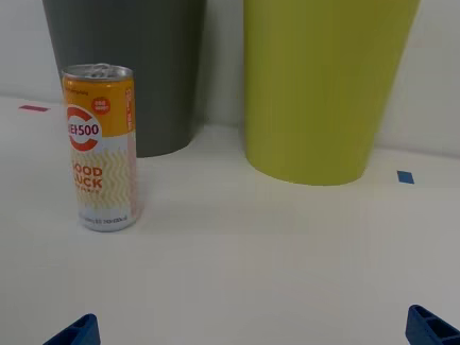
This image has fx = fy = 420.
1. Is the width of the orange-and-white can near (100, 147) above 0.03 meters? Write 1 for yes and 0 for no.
1
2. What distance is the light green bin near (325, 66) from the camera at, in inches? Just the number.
16.4
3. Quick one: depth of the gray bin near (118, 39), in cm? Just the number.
43.9
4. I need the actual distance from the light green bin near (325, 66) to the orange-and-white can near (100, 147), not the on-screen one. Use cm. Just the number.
23.2
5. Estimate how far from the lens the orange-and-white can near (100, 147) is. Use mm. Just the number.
324
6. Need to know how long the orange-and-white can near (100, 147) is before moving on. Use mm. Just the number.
141
